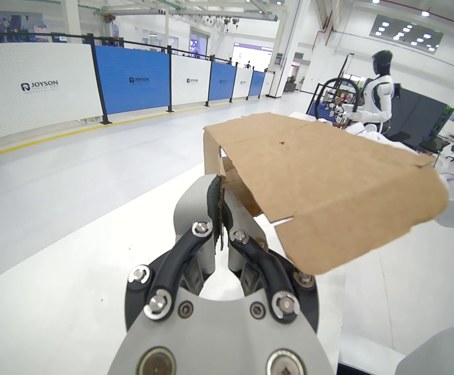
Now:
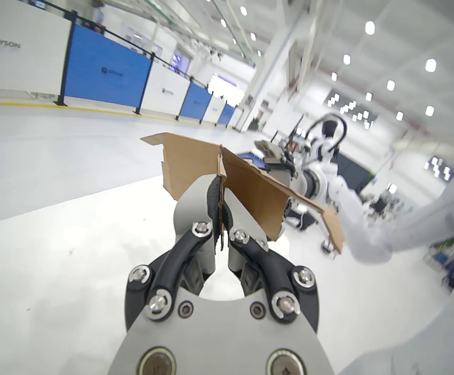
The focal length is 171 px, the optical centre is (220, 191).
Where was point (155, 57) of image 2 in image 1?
[173, 50]
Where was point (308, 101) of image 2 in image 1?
[350, 37]
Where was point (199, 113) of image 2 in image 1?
[228, 92]
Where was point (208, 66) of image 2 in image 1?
[226, 39]
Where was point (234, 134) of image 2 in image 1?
[270, 102]
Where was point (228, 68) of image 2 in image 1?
[248, 32]
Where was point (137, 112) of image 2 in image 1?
[169, 110]
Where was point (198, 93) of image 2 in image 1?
[221, 71]
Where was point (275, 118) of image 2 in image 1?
[314, 69]
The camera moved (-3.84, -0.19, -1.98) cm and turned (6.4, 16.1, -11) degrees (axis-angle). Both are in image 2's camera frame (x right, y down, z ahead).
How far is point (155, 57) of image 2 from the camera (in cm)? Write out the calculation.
Same point in image 1: (173, 50)
Lens distortion: too large to triangulate
Depth ≈ 295.1 cm
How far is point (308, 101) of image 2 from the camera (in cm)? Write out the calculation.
Same point in image 1: (350, 37)
Lens distortion: too large to triangulate
Depth ≈ 702.5 cm
